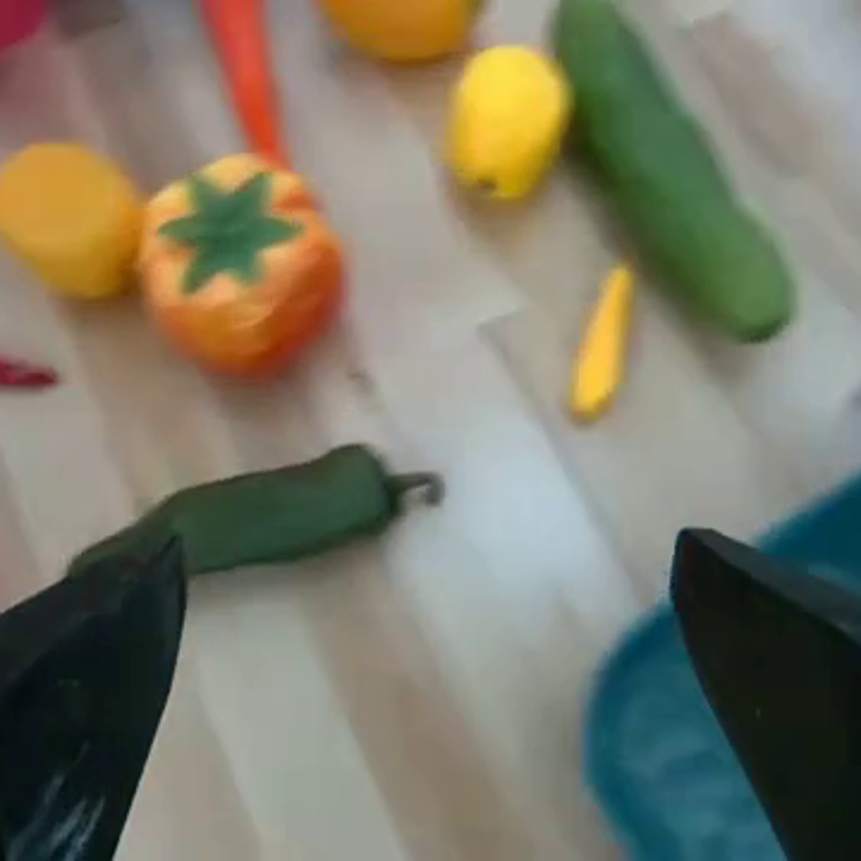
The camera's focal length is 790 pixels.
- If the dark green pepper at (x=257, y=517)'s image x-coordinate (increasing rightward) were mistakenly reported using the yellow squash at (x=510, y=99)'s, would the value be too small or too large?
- too large
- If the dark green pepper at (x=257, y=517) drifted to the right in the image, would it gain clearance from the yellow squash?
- no
